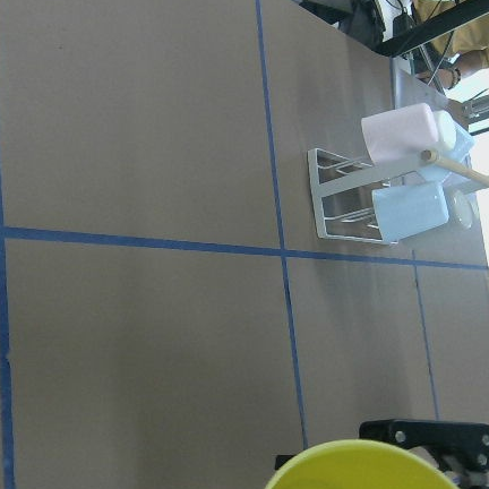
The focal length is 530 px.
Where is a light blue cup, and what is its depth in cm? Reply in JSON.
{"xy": [410, 211], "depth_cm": 68.1}
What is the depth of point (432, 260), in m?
1.033
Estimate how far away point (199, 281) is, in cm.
59.4
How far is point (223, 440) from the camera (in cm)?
58.1
